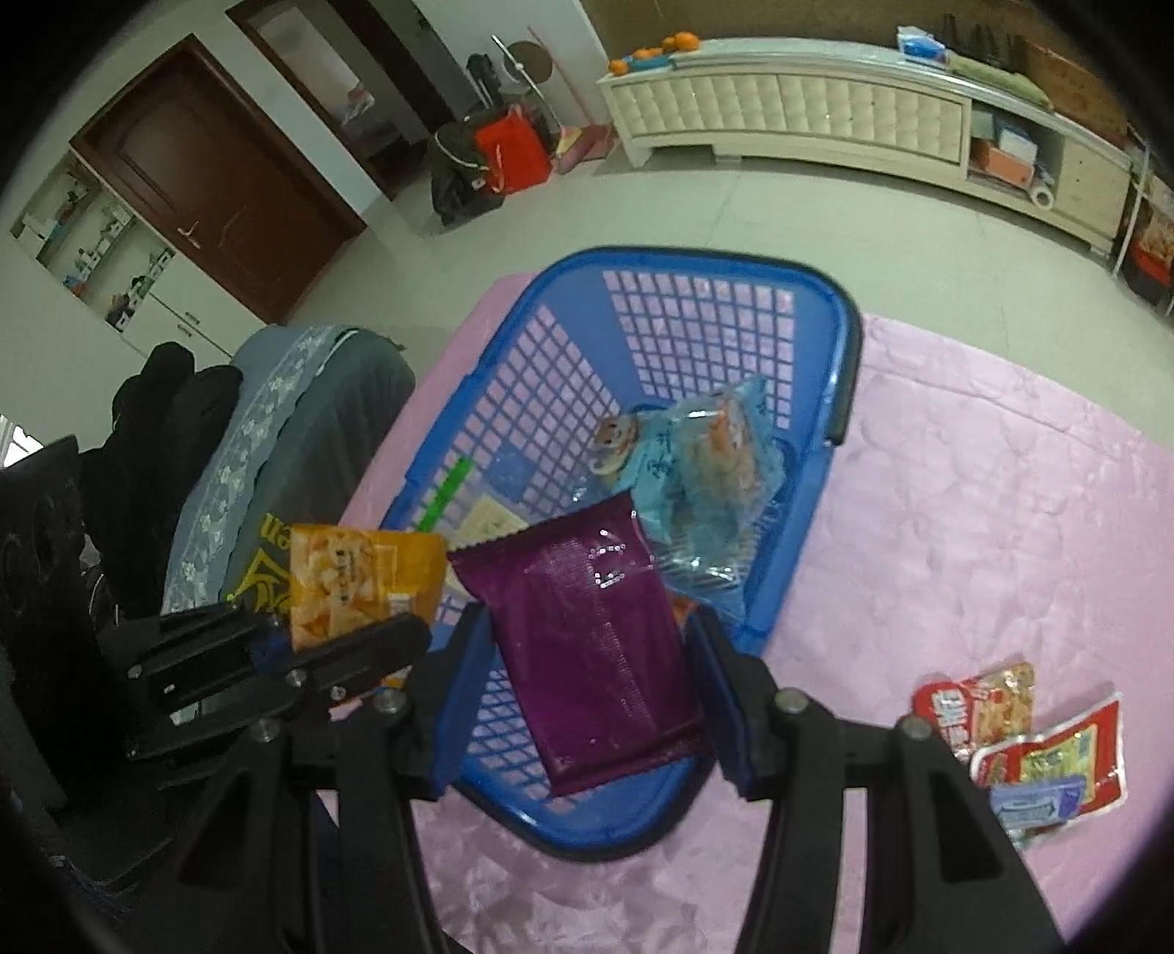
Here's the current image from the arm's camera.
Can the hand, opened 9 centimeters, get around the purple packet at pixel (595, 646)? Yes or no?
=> yes
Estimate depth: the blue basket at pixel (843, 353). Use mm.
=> approximately 151 millimeters
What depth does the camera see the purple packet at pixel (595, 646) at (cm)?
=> approximately 10.8 centimeters
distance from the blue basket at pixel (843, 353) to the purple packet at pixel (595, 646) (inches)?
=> approximately 5.6 inches
